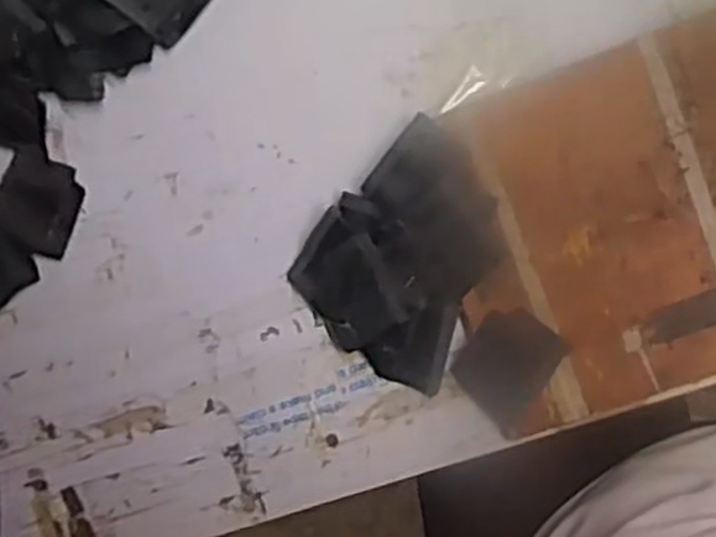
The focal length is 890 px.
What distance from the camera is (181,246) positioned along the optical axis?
0.547 meters

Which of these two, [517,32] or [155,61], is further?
[155,61]

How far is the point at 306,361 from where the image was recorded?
527 mm

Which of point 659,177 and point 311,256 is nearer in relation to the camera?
point 659,177

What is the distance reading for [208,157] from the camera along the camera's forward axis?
544 mm

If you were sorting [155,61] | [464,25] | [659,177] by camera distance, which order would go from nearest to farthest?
[659,177]
[464,25]
[155,61]

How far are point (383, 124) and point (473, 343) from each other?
0.131 m

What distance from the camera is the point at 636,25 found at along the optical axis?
0.458 metres

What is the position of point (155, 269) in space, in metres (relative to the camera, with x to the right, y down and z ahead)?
(-0.114, 0.001, 0.555)

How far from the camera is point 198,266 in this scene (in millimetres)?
545

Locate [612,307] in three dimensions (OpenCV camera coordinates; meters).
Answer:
(0.135, 0.020, 0.455)

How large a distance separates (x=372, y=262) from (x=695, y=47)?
0.665 ft

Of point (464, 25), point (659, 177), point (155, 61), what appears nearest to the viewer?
point (659, 177)

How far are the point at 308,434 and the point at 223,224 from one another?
13.1 centimetres

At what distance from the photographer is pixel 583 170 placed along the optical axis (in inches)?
18.07

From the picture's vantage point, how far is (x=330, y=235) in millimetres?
500

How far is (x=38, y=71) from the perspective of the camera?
556 mm

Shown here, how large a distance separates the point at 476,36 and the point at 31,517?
1.298 feet

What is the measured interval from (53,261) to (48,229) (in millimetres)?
19

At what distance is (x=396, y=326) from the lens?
486 millimetres

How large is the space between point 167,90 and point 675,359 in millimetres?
327

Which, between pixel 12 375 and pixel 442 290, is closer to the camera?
pixel 442 290

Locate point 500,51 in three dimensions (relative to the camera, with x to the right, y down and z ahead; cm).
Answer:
(7.9, -11.8, 48.5)
